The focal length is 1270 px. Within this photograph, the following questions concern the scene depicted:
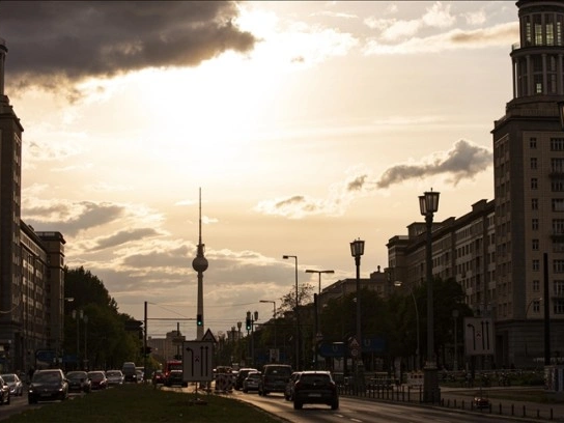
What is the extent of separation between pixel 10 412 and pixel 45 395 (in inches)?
533

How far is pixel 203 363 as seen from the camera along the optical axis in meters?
44.7

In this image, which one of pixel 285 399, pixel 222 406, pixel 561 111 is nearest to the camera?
pixel 561 111

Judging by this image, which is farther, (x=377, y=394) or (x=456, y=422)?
(x=377, y=394)

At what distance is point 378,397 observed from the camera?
7327 centimetres

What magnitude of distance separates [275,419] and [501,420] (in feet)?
24.6

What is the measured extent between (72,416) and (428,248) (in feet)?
76.2

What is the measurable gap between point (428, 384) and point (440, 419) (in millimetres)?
14833

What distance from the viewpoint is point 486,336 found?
170 ft

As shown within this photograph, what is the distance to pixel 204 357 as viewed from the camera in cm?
4461

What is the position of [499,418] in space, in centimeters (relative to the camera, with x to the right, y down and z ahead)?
(745, 709, 4365)

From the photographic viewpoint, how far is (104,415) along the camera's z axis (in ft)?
130

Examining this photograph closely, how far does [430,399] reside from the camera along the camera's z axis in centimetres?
5830

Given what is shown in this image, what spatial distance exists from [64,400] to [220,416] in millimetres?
22732

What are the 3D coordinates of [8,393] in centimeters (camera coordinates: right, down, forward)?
(-1344, 895, 6208)

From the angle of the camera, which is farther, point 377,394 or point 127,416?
point 377,394

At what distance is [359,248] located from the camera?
3004 inches

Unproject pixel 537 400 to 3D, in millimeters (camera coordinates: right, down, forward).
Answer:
(11525, 8536, 57467)

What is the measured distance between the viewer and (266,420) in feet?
125

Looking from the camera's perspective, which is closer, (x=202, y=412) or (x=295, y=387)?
(x=202, y=412)

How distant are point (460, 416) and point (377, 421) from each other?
237 inches

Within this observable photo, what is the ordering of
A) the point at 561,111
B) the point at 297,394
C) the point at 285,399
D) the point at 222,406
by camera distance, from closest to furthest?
1. the point at 561,111
2. the point at 222,406
3. the point at 297,394
4. the point at 285,399

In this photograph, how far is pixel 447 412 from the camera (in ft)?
167
